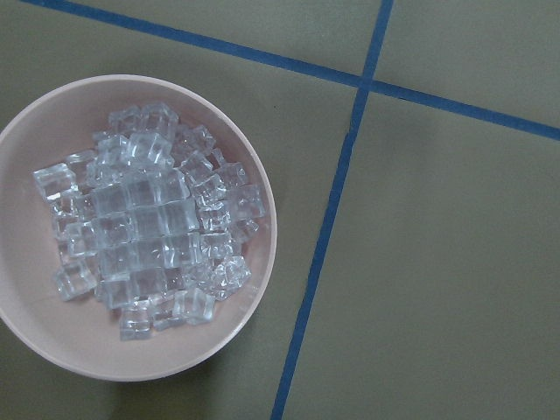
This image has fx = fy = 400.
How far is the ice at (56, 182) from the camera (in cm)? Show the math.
Real size ~ 2.1 cm
Edges: (50, 167), (61, 193)
Size in the image = sqrt((61 - 50)**2 + (193 - 167)**2) = 28 px
Distance from the camera = focal length * real size / size in the image = 400 * 2.1 / 28 = 30.0 cm
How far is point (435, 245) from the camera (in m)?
0.36
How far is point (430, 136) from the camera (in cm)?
35.4
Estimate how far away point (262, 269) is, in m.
0.28
